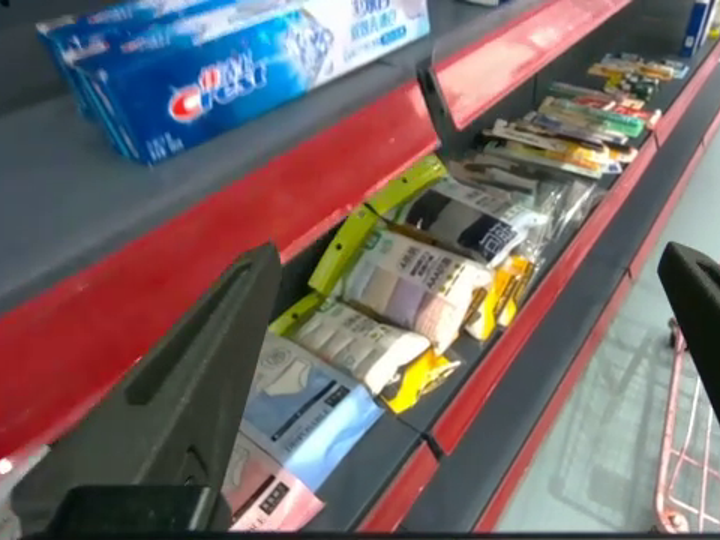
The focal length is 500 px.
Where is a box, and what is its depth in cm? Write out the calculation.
Position in the image: (311, 413)
Edges: (263, 448), (331, 366)
Apparent size = √((331 - 263)² + (448 - 366)²) = 107 px
Actual size ≈ 11.5 cm
Distance from the camera = focal length · actual size / apparent size = 500 · 11.5 / 107 = 53.7 cm
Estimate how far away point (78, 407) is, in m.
0.17
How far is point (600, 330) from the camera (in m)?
1.22
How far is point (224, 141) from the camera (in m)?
0.22
